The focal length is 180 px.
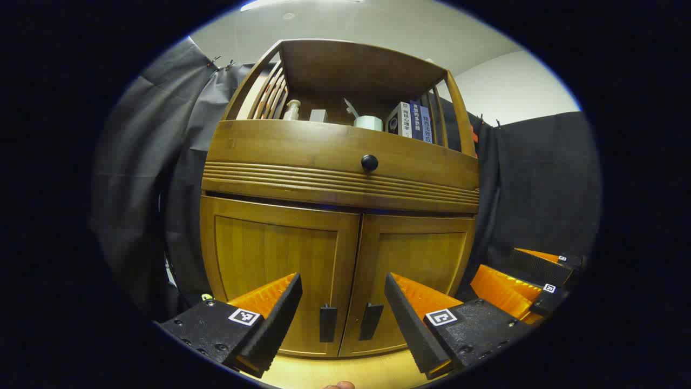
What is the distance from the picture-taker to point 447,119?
693mm

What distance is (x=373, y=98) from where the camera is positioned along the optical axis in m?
0.62

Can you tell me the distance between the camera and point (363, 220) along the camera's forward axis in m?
0.25

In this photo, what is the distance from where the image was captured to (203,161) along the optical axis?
460mm

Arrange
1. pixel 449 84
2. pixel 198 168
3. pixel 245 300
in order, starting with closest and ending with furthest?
pixel 245 300 < pixel 449 84 < pixel 198 168

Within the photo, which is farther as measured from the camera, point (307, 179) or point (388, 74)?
point (388, 74)

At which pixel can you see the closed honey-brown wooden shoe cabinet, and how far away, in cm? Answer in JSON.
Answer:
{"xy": [339, 216], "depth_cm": 24.1}

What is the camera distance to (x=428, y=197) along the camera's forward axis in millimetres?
261

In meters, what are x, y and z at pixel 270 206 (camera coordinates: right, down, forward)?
(-0.103, 0.015, 0.223)

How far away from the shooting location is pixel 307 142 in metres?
0.24

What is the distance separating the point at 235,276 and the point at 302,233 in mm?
152

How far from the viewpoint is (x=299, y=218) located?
0.759 feet

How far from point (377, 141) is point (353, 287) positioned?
275 millimetres

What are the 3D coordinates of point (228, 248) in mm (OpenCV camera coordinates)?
(-182, 92, 214)

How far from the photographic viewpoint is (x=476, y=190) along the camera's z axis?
282 millimetres

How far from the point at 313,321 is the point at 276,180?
0.29 metres

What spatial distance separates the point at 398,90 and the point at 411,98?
0.233 ft

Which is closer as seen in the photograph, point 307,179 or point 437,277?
point 307,179
